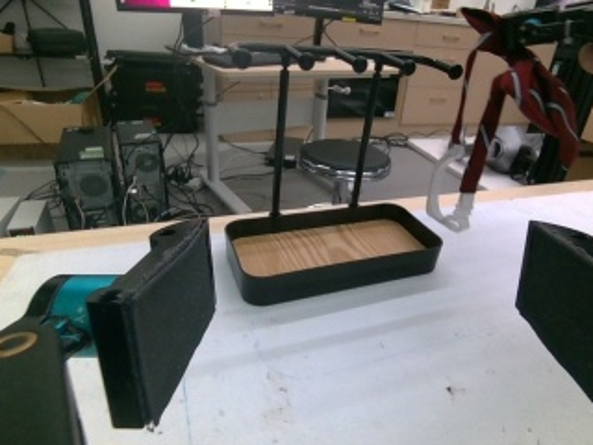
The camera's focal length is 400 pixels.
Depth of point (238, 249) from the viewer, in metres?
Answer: I'd estimate 0.40 meters.
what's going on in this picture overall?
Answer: it's a cluttered lab or workshop seen from between two black gripper fingers over a white-topped table. a black stand with pegs and a wood-look base is in the middle, and a dark red striped cloth hangs from another gripper on the right. behind it there are desks, computer towers, a stool and lots of cables.
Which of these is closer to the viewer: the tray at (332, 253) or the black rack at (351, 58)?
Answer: The black rack is nearer the lens.
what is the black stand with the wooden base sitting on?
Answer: it's sitting on the white surface of the table.
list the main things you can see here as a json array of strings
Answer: ["black stand with a wooden base", "white table surface", "gripper fingers", "dark red striped cloth", "round black stool", "computer towers", "cardboard box", "desk", "monitors", "drawers", "cables"]
